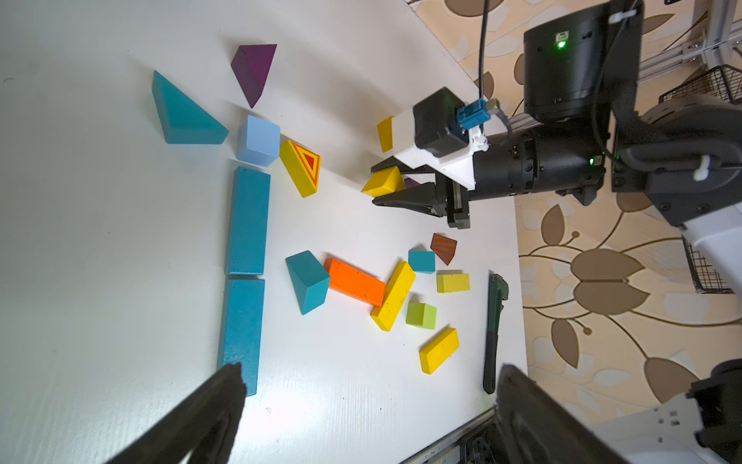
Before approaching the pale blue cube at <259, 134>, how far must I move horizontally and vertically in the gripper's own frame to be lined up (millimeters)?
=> 99 millimeters to the left, 56 millimeters up
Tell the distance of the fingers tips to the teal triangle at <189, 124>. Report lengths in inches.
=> Roughly 8.3 inches
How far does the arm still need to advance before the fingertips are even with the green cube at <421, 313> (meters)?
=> Roughly 0.213 meters
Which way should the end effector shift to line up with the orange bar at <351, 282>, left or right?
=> Left
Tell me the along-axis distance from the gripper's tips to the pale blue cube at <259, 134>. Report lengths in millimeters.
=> Roughly 180 millimeters
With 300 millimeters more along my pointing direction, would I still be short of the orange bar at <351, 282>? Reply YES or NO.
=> NO
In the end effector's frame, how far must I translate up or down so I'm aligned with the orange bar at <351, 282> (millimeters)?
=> 97 millimeters down
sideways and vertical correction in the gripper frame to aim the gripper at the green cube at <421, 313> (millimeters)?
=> 72 millimeters to the right, 172 millimeters down
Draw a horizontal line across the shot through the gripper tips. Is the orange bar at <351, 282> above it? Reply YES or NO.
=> YES
